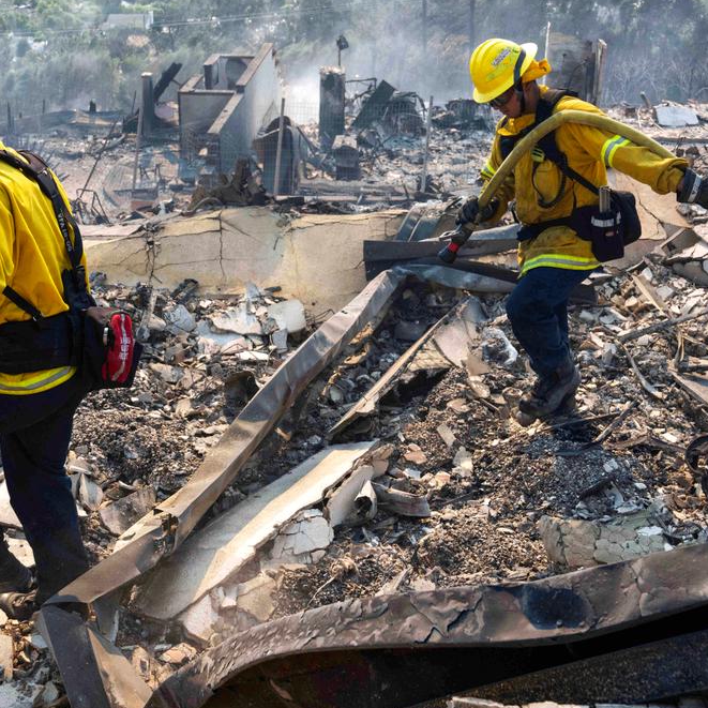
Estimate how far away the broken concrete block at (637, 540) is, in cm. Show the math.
Endpoints: (594, 554), (667, 536)
Real span ≈ 27.1 cm
Span in pixels = √((667 − 594)² + (554 − 536)²) = 75 px
Focal length ≈ 960 px
Depth = focal length × real span / span in pixels = 960 × 27.1 / 75 = 346.9 cm
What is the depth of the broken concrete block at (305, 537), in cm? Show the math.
Endpoints: (273, 564), (328, 521)
Real span ≈ 26.1 cm
Span in pixels = √((328 − 273)² + (564 − 521)²) = 70 px
Depth = focal length × real span / span in pixels = 960 × 26.1 / 70 = 357.9 cm
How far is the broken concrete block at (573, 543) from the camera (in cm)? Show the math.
Endpoints: (539, 529), (600, 529)
Real span ≈ 22.0 cm
Span in pixels = 600 − 539 = 61 px
Depth = focal length × real span / span in pixels = 960 × 22.0 / 61 = 346.2 cm
